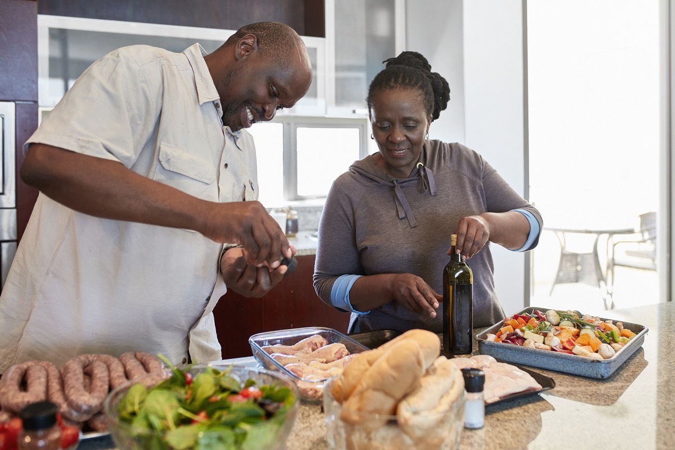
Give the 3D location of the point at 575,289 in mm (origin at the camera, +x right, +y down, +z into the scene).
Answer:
(1570, 426, 3695)

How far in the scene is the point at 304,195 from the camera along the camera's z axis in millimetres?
3775

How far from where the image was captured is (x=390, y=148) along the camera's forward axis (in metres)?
1.78

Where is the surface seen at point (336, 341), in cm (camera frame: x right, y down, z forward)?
(0, 29, 141)

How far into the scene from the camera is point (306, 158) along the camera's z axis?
3762mm

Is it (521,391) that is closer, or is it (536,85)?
(521,391)

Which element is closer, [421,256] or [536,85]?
[421,256]

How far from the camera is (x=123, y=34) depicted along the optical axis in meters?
2.97

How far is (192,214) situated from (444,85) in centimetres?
116

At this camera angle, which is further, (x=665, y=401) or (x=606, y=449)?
(x=665, y=401)

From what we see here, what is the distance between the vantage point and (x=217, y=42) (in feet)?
10.3

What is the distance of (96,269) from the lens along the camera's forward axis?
1324mm

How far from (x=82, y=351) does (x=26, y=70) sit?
6.18 feet

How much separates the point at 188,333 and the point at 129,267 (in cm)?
26

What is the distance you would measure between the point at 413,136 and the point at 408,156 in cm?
6

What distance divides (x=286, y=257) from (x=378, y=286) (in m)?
0.53

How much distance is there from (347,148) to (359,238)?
212cm

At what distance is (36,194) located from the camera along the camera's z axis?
8.82 feet

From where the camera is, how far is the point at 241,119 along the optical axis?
1487 mm

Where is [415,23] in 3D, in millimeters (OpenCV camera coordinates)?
(481, -1244, 3449)

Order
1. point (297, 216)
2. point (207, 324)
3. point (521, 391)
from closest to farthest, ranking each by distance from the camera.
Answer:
point (521, 391) → point (207, 324) → point (297, 216)

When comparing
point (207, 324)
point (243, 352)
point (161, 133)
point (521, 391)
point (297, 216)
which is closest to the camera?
point (521, 391)

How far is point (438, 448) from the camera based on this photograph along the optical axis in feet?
2.58
